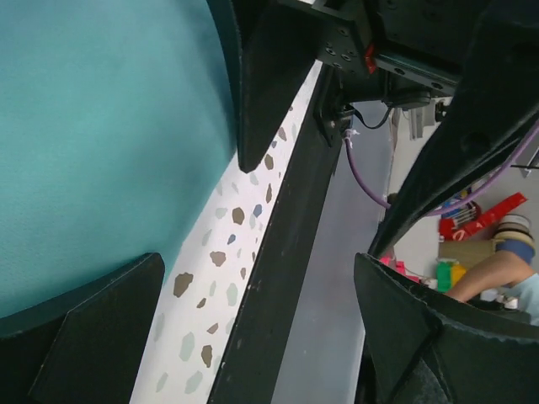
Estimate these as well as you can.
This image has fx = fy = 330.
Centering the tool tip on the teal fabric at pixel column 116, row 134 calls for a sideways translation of 2.1 in left.
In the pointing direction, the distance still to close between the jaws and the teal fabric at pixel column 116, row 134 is 1.1 in.
